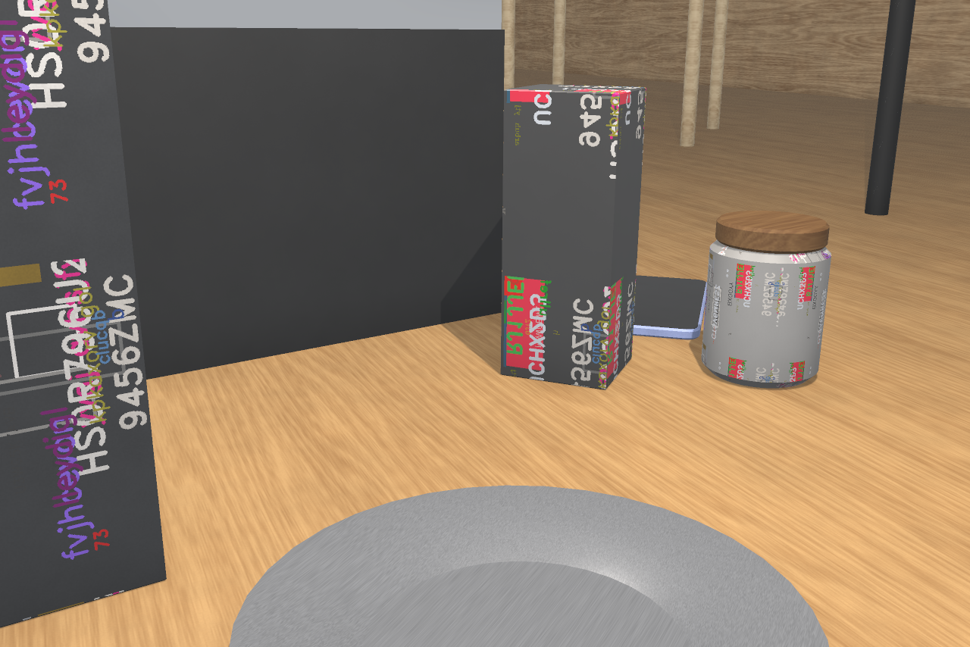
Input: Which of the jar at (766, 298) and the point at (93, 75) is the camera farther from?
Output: jar at (766, 298)
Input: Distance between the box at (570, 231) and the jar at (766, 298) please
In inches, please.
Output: 5
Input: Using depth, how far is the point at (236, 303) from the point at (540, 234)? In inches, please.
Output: 8
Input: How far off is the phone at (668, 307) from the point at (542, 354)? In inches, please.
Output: 7
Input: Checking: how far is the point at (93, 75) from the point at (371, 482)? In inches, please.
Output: 9
